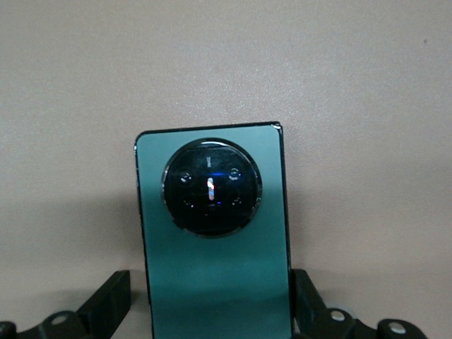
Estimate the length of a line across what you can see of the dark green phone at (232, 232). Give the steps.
True span ≈ 6.8 cm
Edge pixels: (143, 238), (288, 229)
Span in pixels = √((288 - 143)² + (238 - 229)²) = 145 px
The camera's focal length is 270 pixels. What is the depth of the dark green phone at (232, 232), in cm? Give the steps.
Distance = focal length · true span / span in pixels = 270 · 6.8 / 145 = 12.7 cm
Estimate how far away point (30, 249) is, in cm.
13.9
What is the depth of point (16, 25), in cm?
13.3
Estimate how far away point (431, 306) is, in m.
0.146
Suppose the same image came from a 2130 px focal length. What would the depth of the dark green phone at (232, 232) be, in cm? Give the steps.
Distance = focal length · true span / span in pixels = 2130 · 6.8 / 145 = 99.9 cm
